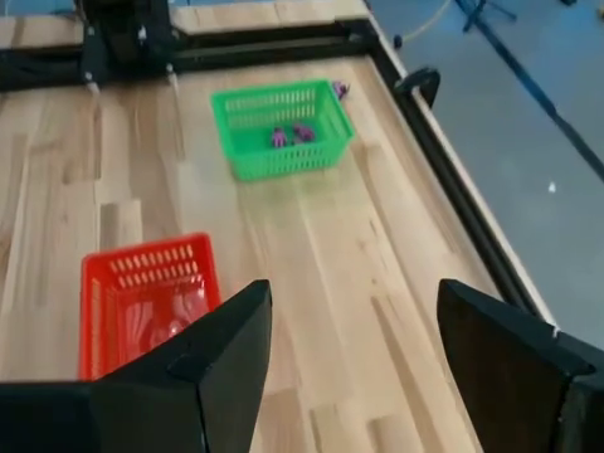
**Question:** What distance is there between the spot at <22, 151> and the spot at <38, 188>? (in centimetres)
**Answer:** 7

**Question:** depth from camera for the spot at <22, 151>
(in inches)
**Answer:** 20

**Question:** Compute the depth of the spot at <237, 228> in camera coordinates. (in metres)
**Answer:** 0.47

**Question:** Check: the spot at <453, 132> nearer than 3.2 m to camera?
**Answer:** yep

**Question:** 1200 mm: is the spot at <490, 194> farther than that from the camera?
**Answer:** yep

